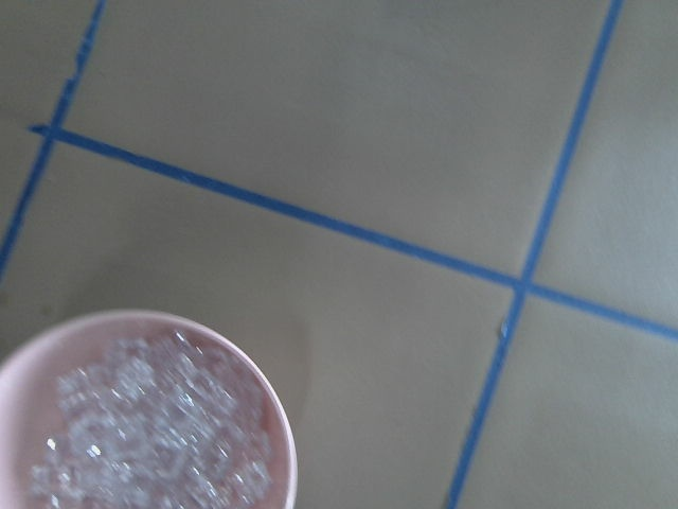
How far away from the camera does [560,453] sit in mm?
404

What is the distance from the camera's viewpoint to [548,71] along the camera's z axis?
1.355 feet

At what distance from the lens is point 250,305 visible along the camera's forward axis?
0.394 metres

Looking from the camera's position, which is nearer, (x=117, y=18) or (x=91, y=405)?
(x=91, y=405)

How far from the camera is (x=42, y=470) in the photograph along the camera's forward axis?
346 millimetres

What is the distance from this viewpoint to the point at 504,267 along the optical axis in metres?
0.406

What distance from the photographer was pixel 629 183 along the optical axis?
413 mm

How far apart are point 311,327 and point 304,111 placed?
0.577 ft

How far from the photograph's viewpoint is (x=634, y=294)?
411mm

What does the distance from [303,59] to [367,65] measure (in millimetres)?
53

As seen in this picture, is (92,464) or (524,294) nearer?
(92,464)

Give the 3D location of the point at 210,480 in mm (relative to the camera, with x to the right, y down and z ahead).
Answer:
(-94, 164, 352)

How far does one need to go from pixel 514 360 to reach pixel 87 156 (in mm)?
383

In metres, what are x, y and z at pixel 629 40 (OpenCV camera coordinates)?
(0.248, -0.182, 0.418)

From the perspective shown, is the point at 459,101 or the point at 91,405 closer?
the point at 91,405

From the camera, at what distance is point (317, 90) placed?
1.321ft

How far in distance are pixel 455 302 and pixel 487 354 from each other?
51mm

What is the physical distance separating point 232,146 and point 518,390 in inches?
12.11

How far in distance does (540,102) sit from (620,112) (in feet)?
0.229

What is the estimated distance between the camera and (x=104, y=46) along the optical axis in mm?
396

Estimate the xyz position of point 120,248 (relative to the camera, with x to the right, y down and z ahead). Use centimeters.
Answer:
(-17.5, -0.3, 39.0)
